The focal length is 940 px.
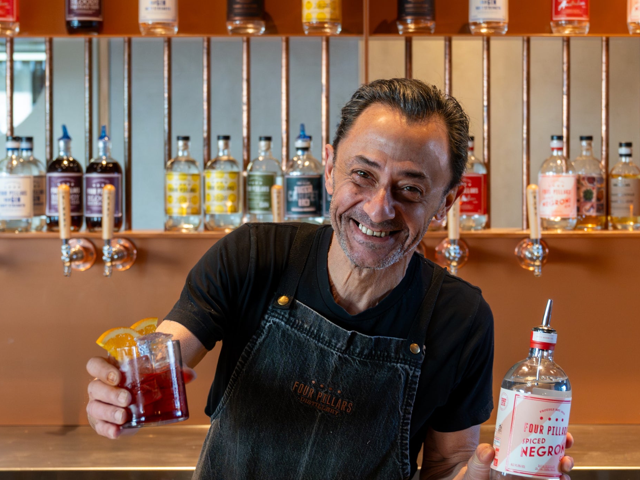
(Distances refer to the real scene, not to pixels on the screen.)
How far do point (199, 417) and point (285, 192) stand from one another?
0.68 metres

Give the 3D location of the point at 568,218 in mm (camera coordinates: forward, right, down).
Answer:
(2559, 680, -60)

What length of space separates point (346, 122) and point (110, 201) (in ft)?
3.71

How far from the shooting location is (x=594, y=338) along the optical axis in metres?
2.60

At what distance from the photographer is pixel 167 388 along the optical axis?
123cm

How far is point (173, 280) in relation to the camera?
8.62ft

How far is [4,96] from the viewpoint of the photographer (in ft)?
12.7

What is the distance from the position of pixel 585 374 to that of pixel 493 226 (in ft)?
4.37

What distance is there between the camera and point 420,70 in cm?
387

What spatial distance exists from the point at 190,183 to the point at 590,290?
3.74 feet

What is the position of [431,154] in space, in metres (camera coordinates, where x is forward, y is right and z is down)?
(1.41, 0.17, -0.13)

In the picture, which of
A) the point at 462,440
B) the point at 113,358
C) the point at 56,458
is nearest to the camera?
the point at 113,358

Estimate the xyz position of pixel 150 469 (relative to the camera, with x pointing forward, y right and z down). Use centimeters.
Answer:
(219, -39, 53)

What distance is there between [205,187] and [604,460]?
1.25 metres

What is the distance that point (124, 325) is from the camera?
2694 mm

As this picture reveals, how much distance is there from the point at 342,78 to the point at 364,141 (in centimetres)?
249

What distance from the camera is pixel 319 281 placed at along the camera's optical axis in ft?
5.19

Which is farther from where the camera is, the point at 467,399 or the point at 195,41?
the point at 195,41

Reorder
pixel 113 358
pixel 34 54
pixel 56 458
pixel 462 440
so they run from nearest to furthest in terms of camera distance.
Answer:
pixel 113 358 → pixel 462 440 → pixel 56 458 → pixel 34 54

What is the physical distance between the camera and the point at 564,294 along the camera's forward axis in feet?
8.50

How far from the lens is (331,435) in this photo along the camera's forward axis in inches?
60.5

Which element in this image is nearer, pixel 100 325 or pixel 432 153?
pixel 432 153

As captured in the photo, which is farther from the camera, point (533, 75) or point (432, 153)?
point (533, 75)
